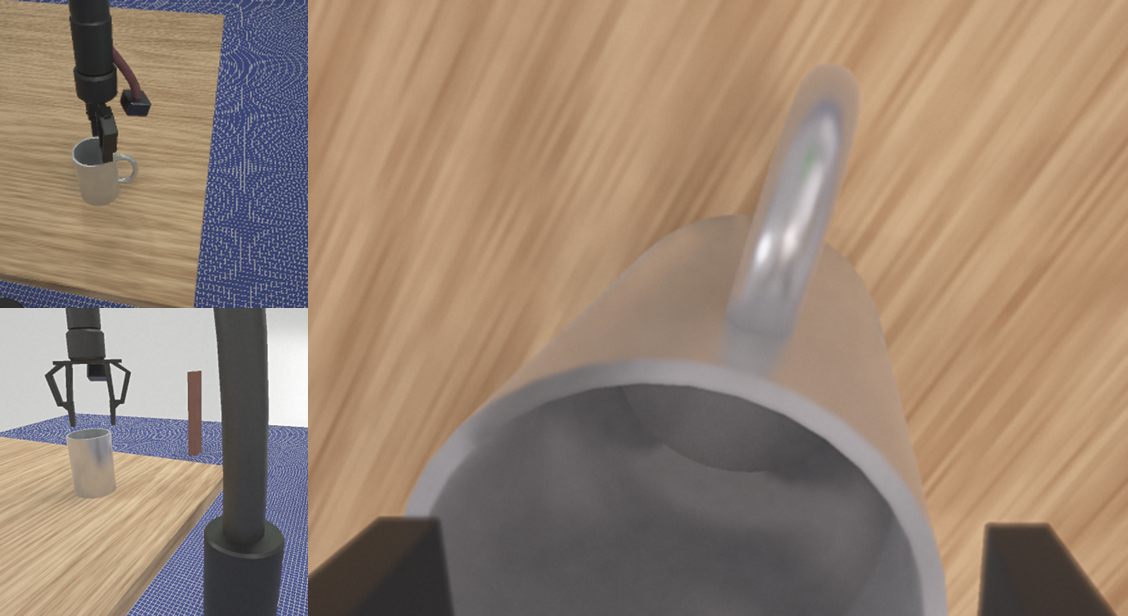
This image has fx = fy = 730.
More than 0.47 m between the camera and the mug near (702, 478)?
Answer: Nope
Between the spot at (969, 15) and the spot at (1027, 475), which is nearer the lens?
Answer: The spot at (969, 15)
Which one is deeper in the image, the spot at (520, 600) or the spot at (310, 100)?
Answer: The spot at (310, 100)
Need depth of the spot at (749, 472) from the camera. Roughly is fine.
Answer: 0.20 m
